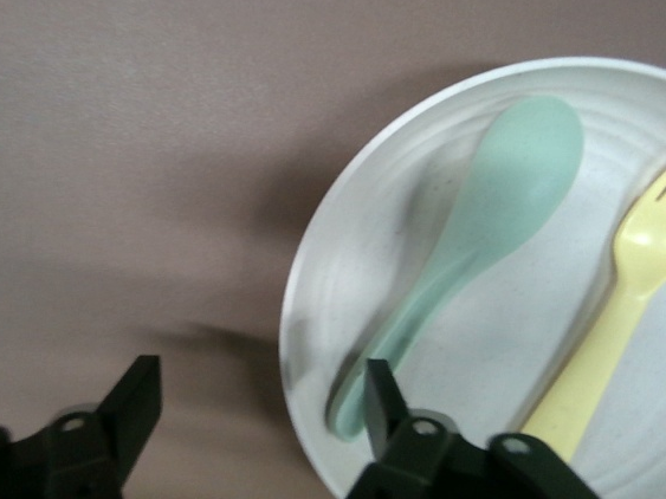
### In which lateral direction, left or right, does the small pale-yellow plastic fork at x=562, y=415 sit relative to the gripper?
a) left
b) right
b

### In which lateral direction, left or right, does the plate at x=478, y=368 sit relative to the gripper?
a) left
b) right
b

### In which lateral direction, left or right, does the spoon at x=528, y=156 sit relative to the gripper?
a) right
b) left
a

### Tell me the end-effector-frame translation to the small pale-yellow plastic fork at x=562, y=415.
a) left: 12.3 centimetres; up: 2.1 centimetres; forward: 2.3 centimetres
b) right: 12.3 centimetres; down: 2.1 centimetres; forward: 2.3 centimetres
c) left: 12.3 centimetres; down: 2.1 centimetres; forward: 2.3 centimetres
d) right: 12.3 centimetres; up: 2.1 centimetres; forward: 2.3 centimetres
b

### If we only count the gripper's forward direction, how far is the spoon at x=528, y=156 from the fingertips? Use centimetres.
1.5 centimetres

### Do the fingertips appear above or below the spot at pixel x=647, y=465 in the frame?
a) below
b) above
b

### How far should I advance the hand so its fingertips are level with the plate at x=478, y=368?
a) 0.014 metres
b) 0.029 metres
b

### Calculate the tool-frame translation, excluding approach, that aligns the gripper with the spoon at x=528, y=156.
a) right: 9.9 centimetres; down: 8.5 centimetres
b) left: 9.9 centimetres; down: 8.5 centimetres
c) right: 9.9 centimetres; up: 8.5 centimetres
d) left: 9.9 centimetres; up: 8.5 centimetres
c

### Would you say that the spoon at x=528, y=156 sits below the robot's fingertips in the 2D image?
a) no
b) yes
a

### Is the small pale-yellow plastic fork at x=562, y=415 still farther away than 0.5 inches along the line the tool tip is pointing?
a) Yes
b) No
a

